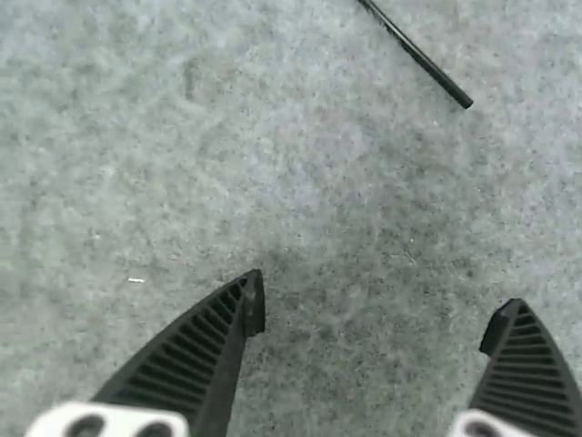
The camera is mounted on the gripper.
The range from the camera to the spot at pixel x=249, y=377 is 132 millimetres.
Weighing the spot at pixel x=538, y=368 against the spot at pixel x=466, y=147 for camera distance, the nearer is the spot at pixel x=538, y=368.
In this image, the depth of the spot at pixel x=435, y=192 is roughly 157 millimetres.
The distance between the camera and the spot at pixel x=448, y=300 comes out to 152 millimetres.
